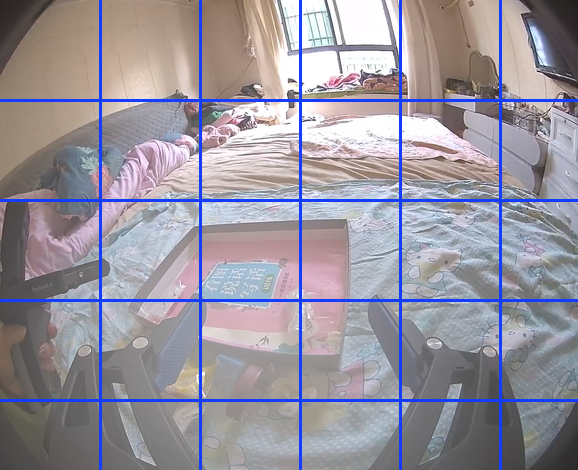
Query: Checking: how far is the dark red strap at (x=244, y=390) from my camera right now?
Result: Roughly 15.6 cm
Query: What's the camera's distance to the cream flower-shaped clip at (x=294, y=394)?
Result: Roughly 16.8 cm
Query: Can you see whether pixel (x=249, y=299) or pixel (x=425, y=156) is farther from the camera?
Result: Pixel (x=425, y=156)
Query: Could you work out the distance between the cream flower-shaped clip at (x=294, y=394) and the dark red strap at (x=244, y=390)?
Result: Roughly 4.8 cm
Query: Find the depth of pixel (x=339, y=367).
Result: Roughly 19.2 cm
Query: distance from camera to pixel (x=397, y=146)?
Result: Roughly 72.4 cm
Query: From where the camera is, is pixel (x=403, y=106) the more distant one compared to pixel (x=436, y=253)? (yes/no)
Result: Yes
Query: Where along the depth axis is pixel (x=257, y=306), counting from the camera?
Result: Roughly 28.3 cm
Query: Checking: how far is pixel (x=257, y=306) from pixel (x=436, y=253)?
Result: Roughly 26.7 cm
